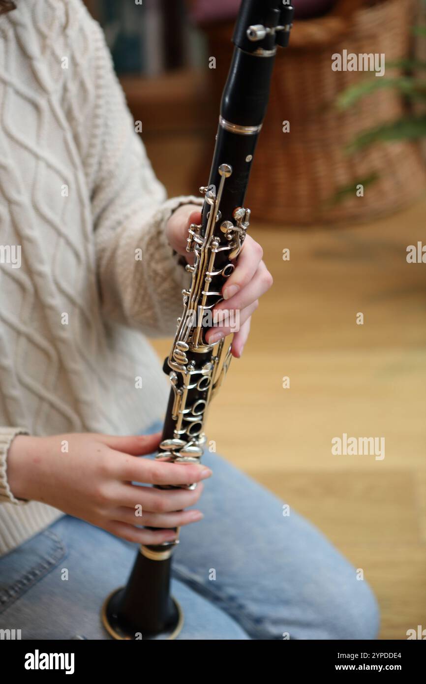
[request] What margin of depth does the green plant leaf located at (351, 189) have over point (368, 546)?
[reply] 417 mm
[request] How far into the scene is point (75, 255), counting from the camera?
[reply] 929 mm
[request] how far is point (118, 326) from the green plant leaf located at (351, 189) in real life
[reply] 746 mm
